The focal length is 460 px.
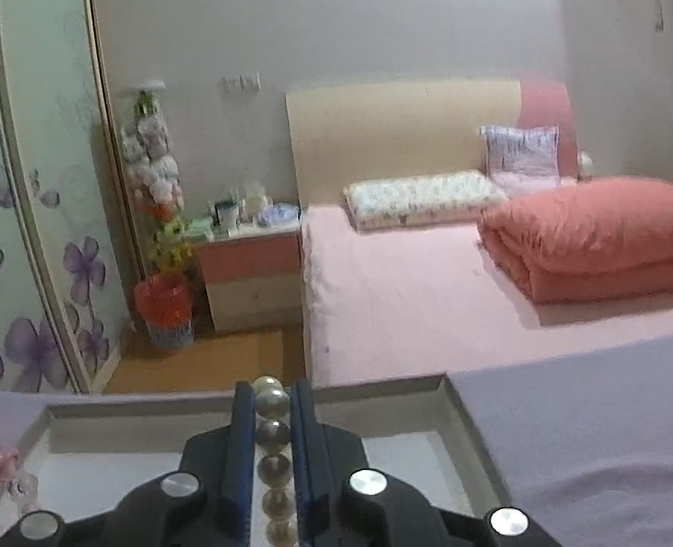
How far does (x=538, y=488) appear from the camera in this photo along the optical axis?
25.3 centimetres

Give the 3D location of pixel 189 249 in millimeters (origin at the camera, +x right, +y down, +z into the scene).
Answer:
(-664, -113, 2008)

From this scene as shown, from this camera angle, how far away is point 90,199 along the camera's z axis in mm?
1779

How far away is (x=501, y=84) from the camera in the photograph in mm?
2033

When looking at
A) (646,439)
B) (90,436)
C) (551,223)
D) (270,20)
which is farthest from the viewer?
(270,20)

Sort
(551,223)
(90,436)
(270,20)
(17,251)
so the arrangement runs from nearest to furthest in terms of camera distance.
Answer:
(90,436) < (551,223) < (17,251) < (270,20)

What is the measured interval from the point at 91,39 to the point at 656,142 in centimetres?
318.5

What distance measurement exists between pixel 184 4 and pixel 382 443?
2216mm

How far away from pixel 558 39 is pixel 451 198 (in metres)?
1.22

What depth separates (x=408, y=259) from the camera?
58.44 inches

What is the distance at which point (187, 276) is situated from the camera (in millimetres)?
2048

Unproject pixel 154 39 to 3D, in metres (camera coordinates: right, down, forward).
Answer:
(-0.840, -1.147, 1.890)

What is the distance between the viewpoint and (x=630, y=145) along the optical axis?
2222 mm

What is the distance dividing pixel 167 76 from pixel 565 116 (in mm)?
2001

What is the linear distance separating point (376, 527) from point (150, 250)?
2.25 metres

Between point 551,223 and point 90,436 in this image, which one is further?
point 551,223

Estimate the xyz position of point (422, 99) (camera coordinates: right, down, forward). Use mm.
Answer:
(421, -812, 2037)

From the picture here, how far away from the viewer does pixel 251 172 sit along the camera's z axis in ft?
7.07

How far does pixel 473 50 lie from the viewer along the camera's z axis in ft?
6.65

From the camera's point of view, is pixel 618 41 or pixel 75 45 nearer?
pixel 75 45

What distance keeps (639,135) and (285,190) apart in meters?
2.10

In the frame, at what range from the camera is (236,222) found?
6.563 feet
